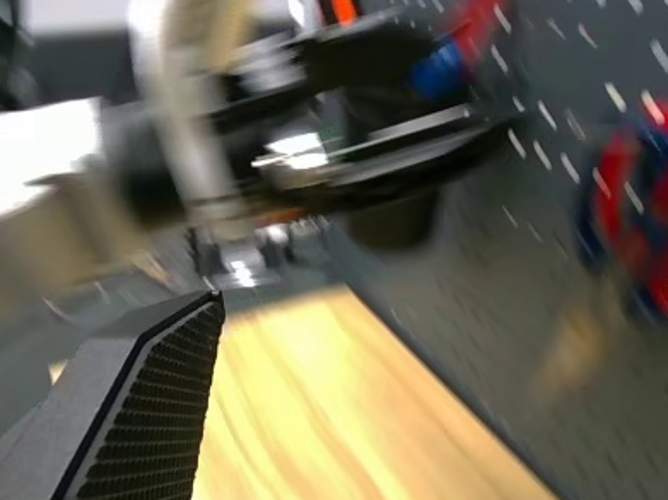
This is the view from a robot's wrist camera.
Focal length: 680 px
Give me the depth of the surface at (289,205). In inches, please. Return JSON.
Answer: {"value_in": 9.8}
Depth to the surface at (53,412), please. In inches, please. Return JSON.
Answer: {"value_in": 2.8}
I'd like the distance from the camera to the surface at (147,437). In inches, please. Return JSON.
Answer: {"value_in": 3.0}
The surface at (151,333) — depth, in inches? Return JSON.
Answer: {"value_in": 3.3}
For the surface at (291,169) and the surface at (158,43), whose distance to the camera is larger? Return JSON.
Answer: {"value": "surface at (291,169)"}
